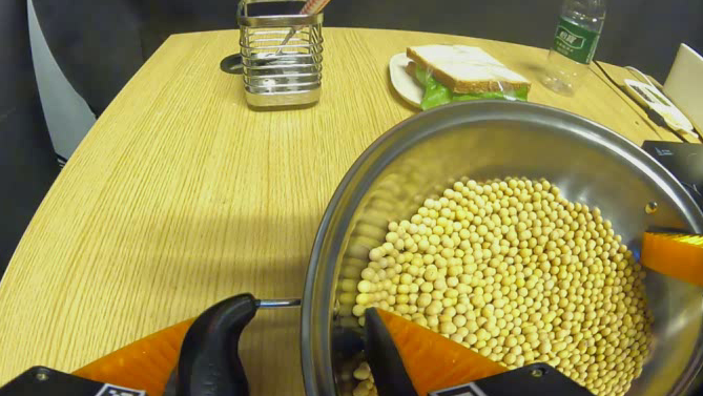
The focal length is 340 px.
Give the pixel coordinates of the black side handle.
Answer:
(223, 388)

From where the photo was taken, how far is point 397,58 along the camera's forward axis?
0.360 metres

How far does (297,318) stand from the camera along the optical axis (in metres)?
0.167

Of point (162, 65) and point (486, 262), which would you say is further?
point (162, 65)

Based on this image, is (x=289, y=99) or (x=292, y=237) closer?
(x=292, y=237)

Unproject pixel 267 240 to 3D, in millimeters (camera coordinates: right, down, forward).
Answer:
(-50, 29, 197)

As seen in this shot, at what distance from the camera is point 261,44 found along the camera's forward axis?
26.1 cm

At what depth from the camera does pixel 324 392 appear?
3.54 inches

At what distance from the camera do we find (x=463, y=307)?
165 mm

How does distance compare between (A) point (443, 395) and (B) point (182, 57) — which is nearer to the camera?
(A) point (443, 395)

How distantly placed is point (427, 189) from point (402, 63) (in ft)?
0.754

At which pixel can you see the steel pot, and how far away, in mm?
(505, 282), 180 mm

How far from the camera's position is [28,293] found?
0.131m

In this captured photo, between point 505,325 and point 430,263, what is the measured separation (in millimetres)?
63

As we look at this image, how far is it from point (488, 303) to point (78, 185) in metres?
0.301

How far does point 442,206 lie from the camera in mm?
204

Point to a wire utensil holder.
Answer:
(281, 50)

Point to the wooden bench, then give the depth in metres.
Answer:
(159, 199), 0.206 metres

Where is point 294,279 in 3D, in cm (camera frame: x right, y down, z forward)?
(-3.0, 5.3, 18.2)

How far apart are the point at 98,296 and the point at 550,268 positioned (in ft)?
0.907

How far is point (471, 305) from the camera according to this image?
168 millimetres
